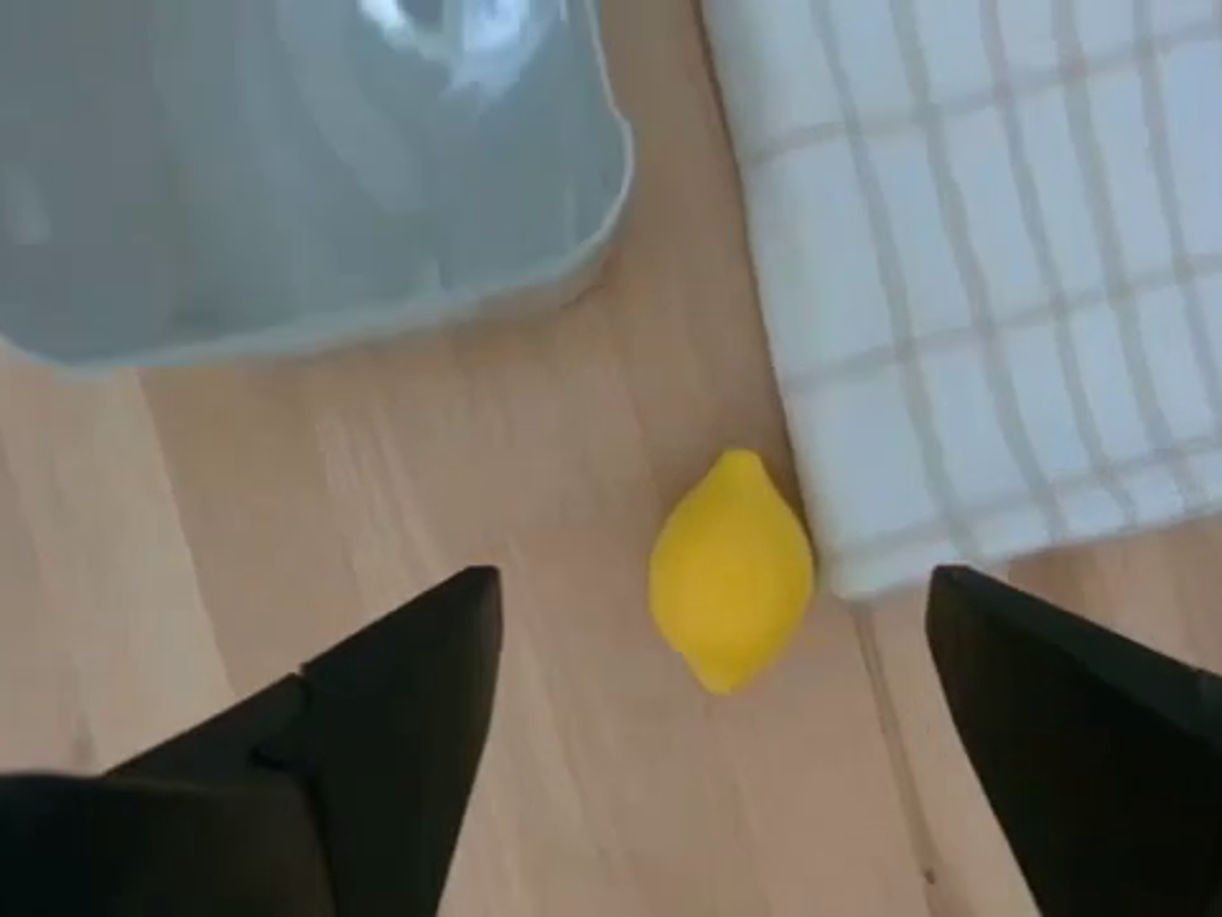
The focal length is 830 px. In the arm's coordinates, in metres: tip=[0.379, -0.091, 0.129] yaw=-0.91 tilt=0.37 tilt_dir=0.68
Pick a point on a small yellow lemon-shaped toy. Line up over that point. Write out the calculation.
Small yellow lemon-shaped toy: at (729, 576)
Where the gripper would land: (693, 548)
Error right in the picture ≈ 0.009 m
Error up in the picture ≈ -0.007 m
Picture right, in the arm's axes = (cos(yaw), sin(yaw)) = (cos(-0.91), sin(-0.91)) = (0.614, -0.790)
Picture up, in the arm's axes = (-sin(yaw), cos(yaw)) = (0.790, 0.614)
Move = error right × picture right + error up × picture up = 0.009 × (0.614, -0.790) + (-0.007) × (0.790, 0.614) = (0.000, -0.011) m
Target = tip + move = (0.379, -0.091) + (0.000, -0.011) = (0.379, -0.102) m
Length of the move = √(0.000² + (-0.011)²) = 0.011 m
Lined up to begin with (within 0.02 m)? 0.011 < 0.02, so yes
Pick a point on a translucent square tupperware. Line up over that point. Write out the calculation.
Translucent square tupperware: at (253, 177)
Where the gripper would land: (693, 548)
Error right in the picture ≈ -0.125 m
Error up in the picture ≈ 0.105 m
Picture right, in the arm's axes = (cos(yaw), sin(yaw)) = (cos(-0.91), sin(-0.91)) = (0.614, -0.790)
Picture up, in the arm's axes = (-sin(yaw), cos(yaw)) = (0.790, 0.614)
Move = error right × picture right + error up × picture up = -0.125 × (0.614, -0.790) + 0.105 × (0.790, 0.614) = (0.006, 0.163) m
Target = tip + move = (0.379, -0.091) + (0.006, 0.163) = (0.385, 0.072) m
Length of the move = √(0.006² + 0.163²) = 0.163 m
Lined up to begin with (within 0.02 m)? 0.163 ≥ 0.02, so no
